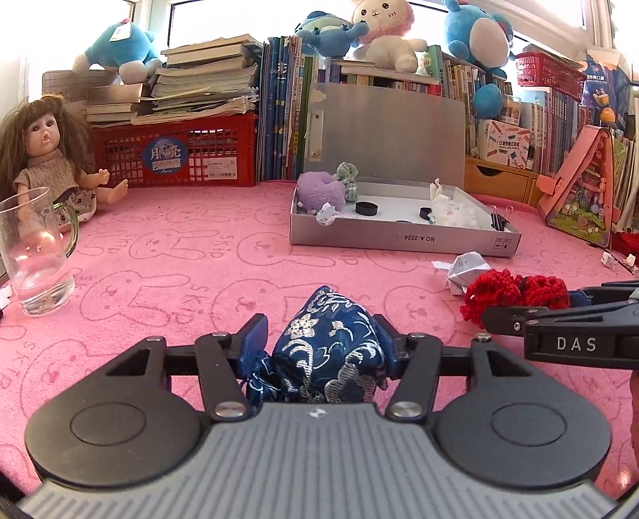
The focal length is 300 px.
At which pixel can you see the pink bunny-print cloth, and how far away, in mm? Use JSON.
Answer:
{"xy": [179, 260], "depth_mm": 289}

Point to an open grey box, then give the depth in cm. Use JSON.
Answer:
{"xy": [399, 239], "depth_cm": 33.1}

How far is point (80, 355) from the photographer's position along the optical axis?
0.515 feet

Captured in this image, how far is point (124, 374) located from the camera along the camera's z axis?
7.1 cm

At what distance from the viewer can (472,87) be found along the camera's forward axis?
54.5 cm

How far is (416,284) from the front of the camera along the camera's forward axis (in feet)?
0.91

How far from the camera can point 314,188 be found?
0.42 m

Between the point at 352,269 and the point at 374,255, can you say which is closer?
the point at 352,269

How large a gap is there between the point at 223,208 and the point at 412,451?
43.6cm

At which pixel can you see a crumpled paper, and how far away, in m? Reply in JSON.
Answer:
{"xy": [465, 272], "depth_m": 0.241}

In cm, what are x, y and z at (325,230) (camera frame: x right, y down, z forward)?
(0.7, -2.2, 32.6)

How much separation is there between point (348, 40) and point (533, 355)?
630 millimetres

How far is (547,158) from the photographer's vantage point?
1.857 feet

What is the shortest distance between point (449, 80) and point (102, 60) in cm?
74.6

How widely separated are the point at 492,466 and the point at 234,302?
224 millimetres

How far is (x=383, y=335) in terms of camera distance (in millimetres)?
119

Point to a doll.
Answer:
[52,159]

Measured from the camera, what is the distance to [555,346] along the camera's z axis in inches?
4.01

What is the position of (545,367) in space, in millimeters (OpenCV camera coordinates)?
(179, 92, 173)

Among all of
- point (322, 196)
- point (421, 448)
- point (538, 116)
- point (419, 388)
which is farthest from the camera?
point (538, 116)

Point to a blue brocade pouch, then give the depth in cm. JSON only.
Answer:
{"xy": [329, 351], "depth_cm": 11.4}

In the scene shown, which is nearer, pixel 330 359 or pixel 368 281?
pixel 330 359

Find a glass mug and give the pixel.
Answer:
(36,255)
